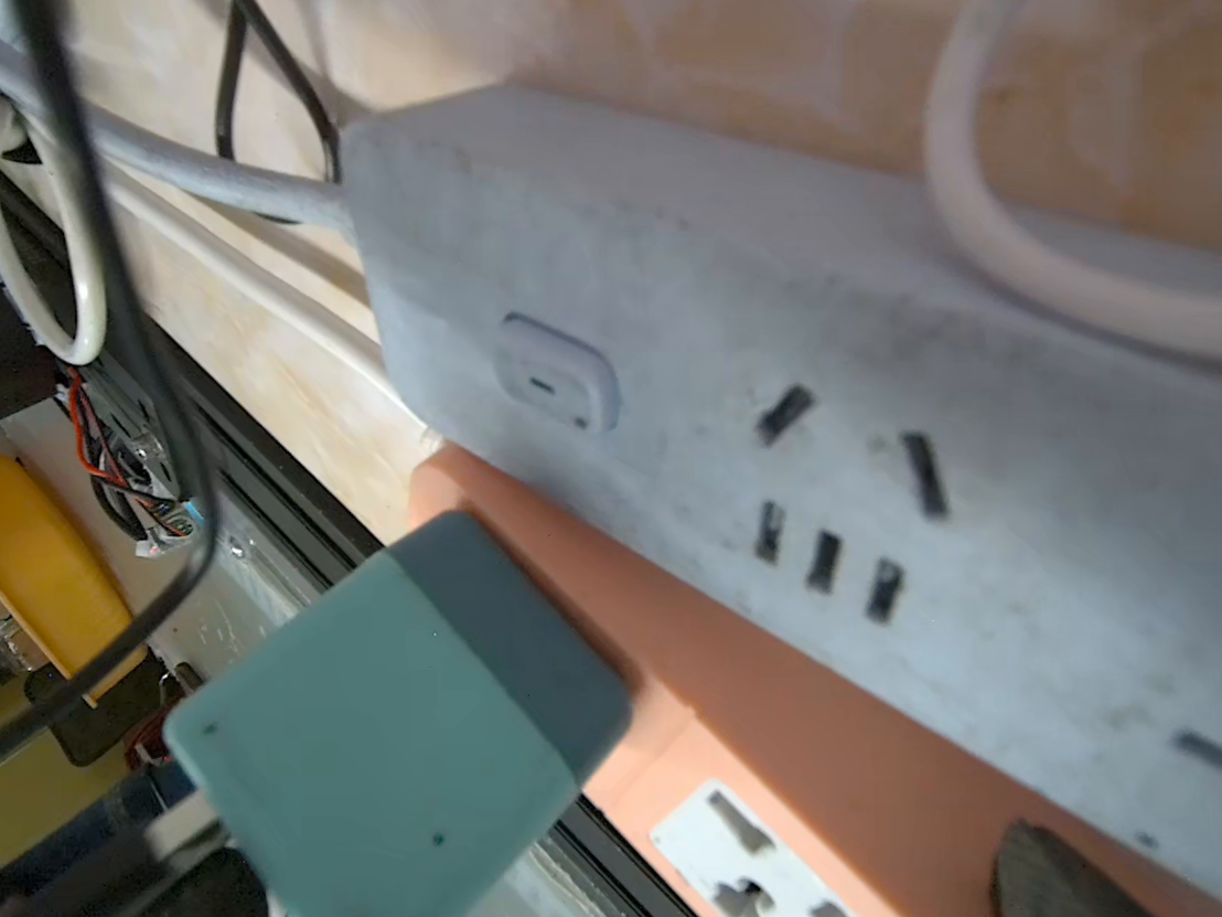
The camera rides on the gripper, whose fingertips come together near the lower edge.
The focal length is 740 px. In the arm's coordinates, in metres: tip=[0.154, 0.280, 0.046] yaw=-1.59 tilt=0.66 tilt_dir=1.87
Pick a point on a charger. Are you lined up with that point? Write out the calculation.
Charger: at (398, 752)
Going straight down, the gripper lands at: (691, 808)
Offset right in the picture ≈ -0.029 m
Offset up in the picture ≈ 0.015 m
Picture right, in the arm's axes = (cos(yaw), sin(yaw)) = (cos(-1.59), sin(-1.59)) = (-0.019, -1.000)
Picture up, in the arm's axes = (-sin(yaw), cos(yaw)) = (1.000, -0.019)
Move = offset right × picture right + offset up × picture up = -0.029 × (-0.019, -1.000) + 0.015 × (1.000, -0.019) = (0.016, 0.029) m
Goal = tip + move = (0.154, 0.280) + (0.016, 0.029) = (0.170, 0.309) m
Distance to move = √(0.016² + 0.029²) = 0.033 m
Lined up (within 0.02 m)? 0.033 ≥ 0.02, so no
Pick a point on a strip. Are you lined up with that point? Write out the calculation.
Strip: at (800, 738)
Going straight down, the gripper lands at: (691, 808)
Offset right in the picture ≈ 0.011 m
Offset up in the picture ≈ 0.016 m
Picture right, in the arm's axes = (cos(yaw), sin(yaw)) = (cos(-1.59), sin(-1.59)) = (-0.019, -1.000)
Picture up, in the arm's axes = (-sin(yaw), cos(yaw)) = (1.000, -0.019)
Move = offset right × picture right + offset up × picture up = 0.011 × (-0.019, -1.000) + 0.016 × (1.000, -0.019) = (0.016, -0.011) m
Goal = tip + move = (0.154, 0.280) + (0.016, -0.011) = (0.170, 0.269) m
Distance to move = √(0.016² + (-0.011)²) = 0.019 m
Lined up (within 0.02 m)? 0.019 < 0.02, so yes
